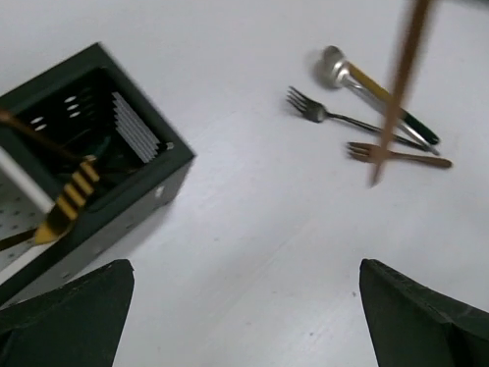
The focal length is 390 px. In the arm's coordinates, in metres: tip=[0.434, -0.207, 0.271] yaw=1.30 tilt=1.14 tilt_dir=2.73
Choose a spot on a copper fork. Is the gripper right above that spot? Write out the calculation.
Copper fork: at (365, 152)
Going straight down, the gripper lands at: (177, 297)
Gap right in the image ≈ 0.222 m
Gap up in the image ≈ 0.180 m
Image right, in the arm's axes = (cos(yaw), sin(yaw)) = (cos(1.30), sin(1.30)) = (0.267, 0.964)
Image up, in the arm's axes = (-sin(yaw), cos(yaw)) = (-0.964, 0.267)
Move = gap right * image right + gap up * image up = 0.222 * (0.267, 0.964) + 0.180 * (-0.964, 0.267) = (-0.114, 0.262) m
New position = tip + move = (0.434, -0.207) + (-0.114, 0.262) = (0.320, 0.055) m
Distance to move = sqrt((-0.114)^2 + 0.262^2) = 0.286 m
Lined up (within 0.02 m)? 0.286 >= 0.02, so no
